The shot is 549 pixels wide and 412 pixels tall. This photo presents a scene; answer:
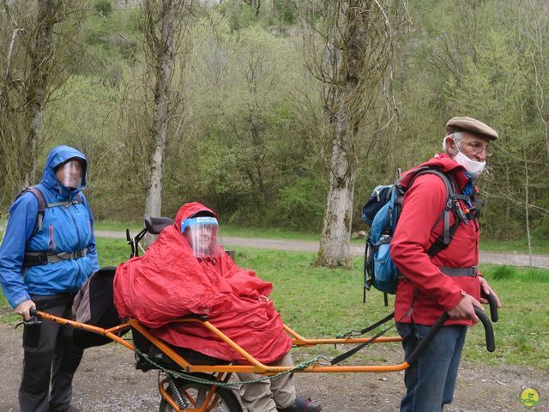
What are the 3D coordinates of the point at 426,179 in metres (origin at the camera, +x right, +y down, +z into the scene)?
(0.80, -0.14, 2.95)

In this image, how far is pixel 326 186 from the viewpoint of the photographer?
2534 centimetres

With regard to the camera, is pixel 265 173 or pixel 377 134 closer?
pixel 377 134

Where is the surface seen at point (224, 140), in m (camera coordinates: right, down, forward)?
(-2.46, -3.21, 27.64)

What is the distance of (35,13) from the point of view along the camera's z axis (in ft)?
34.5

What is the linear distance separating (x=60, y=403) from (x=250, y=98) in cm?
2290

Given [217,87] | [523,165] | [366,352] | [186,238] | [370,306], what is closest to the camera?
[186,238]

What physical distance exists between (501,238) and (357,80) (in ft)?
48.6

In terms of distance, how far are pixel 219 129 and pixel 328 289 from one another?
61.7 ft

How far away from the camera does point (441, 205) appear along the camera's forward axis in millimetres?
2928

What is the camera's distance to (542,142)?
19.3 meters

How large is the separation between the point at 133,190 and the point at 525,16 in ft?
61.1

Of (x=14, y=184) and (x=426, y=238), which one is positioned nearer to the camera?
(x=426, y=238)

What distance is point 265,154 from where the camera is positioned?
27.2 metres

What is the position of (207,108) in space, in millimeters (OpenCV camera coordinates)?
(-3242, -4688, 27188)

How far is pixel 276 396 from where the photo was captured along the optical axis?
3611mm

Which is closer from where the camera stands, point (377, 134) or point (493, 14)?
point (377, 134)

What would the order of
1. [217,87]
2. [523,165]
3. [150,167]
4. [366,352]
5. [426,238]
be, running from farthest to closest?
[217,87] > [523,165] > [150,167] > [366,352] > [426,238]

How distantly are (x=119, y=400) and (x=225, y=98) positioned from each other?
76.6 feet

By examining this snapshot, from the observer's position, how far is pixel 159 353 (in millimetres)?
3547

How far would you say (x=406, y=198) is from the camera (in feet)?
9.86

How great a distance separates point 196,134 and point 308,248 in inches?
398

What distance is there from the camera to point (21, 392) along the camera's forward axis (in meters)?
4.21
